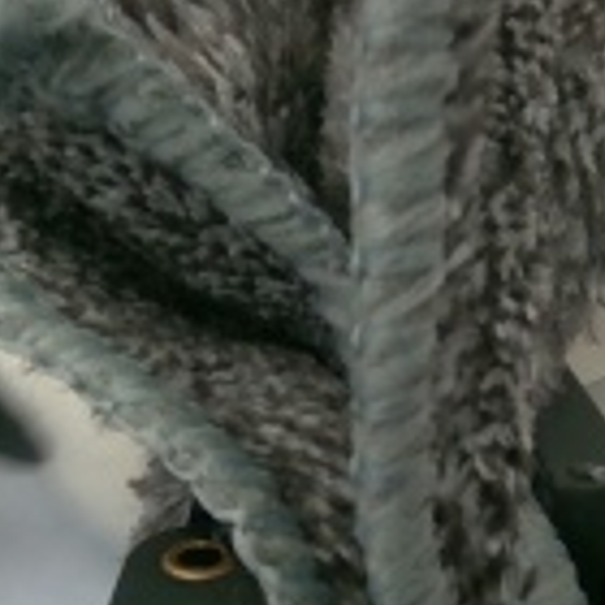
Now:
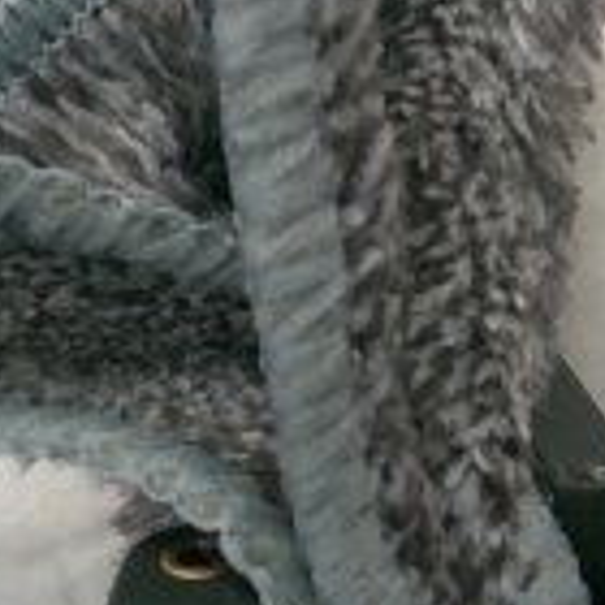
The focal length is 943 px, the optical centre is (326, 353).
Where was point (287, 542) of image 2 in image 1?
moved
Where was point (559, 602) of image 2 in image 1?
moved
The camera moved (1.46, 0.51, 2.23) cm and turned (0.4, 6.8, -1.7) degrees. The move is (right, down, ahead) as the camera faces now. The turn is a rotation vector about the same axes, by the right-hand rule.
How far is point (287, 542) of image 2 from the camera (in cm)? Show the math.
Same point in image 1: it moved, so can't triangulate
Depth ≈ 7.2 cm
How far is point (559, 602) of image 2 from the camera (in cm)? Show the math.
Same point in image 1: it moved, so can't triangulate
Depth ≈ 7.3 cm
